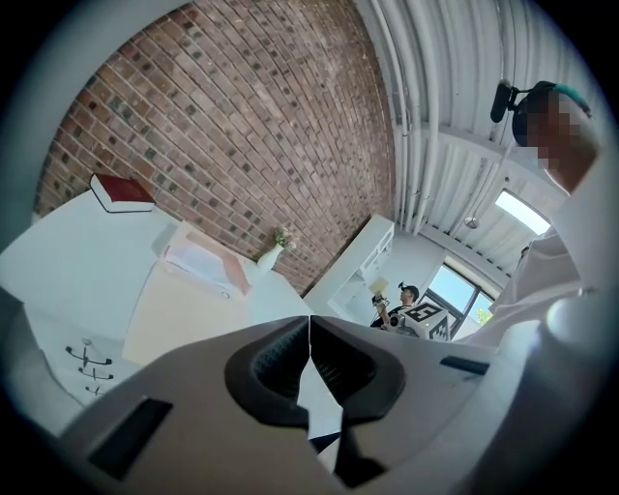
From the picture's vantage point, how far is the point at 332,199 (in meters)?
1.230

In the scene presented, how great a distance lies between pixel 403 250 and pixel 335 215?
2.068 meters

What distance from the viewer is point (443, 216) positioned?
2053 mm

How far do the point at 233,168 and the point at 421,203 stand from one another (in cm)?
233.8

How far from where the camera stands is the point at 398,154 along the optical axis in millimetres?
1466

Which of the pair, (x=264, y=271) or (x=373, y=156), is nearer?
(x=264, y=271)

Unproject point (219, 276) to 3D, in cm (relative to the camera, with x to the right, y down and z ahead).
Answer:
(-35.1, 11.8, 52.0)

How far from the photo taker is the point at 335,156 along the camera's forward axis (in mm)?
993

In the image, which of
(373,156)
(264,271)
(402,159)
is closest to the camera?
(264,271)

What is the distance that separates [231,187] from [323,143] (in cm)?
66.5

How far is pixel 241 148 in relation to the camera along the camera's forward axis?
61.3 cm

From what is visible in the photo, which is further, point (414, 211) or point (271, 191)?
point (414, 211)

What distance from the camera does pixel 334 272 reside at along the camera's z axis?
66.01 inches

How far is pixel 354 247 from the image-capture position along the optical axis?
170.5cm

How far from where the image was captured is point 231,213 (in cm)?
76.3

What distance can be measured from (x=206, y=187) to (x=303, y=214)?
683 mm

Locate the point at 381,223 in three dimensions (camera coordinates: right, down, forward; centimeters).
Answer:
(90.2, -28.7, 168.7)

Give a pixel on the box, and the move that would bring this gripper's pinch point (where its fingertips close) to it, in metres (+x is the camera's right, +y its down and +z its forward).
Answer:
(197, 263), offset (-0.422, 0.008, 0.364)
